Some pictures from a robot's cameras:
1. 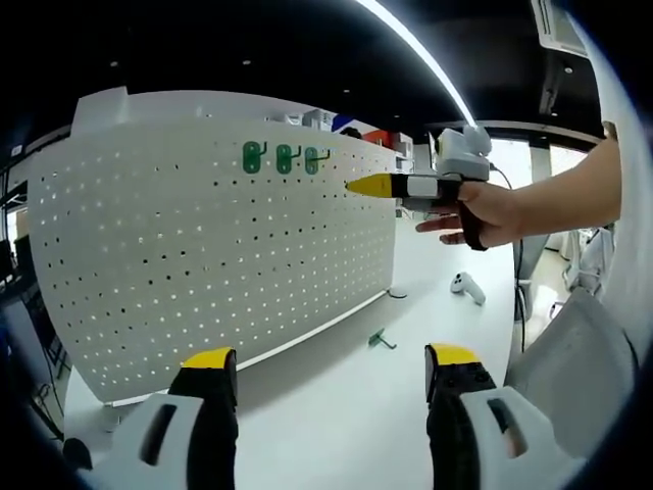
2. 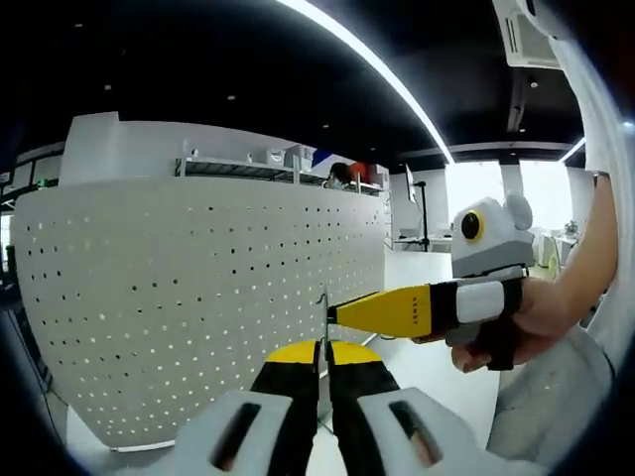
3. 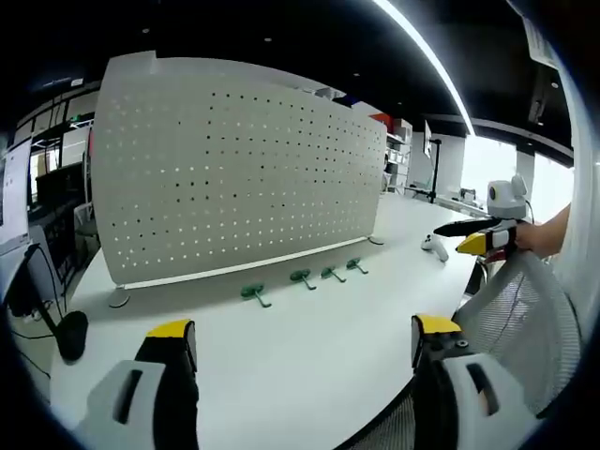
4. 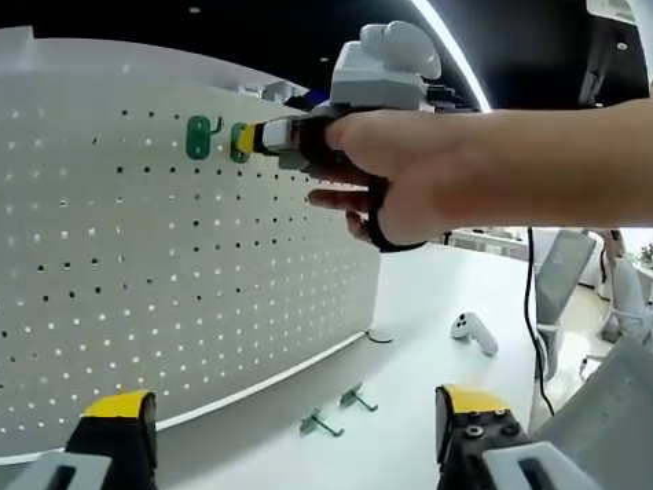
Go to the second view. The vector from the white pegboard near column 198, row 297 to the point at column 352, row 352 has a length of 202 millimetres.
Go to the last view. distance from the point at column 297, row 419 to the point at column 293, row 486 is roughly 106 millimetres
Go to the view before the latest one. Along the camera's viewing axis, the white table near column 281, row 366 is 196 millimetres out.
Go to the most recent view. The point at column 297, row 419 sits 312 millimetres from the camera.
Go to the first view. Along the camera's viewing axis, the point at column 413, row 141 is 4888 millimetres out.
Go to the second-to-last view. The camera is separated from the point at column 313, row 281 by 382 millimetres.
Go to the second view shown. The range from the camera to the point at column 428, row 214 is 5005 millimetres.
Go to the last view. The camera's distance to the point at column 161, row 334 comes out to 246 millimetres.
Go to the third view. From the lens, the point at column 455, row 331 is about 72 millimetres away.
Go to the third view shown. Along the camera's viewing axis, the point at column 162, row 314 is 234 millimetres out.
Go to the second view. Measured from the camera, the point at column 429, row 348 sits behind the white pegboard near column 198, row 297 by 213 millimetres.
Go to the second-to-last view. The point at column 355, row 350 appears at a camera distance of 224 millimetres.
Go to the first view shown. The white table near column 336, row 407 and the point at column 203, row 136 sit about 387 millimetres from each other.
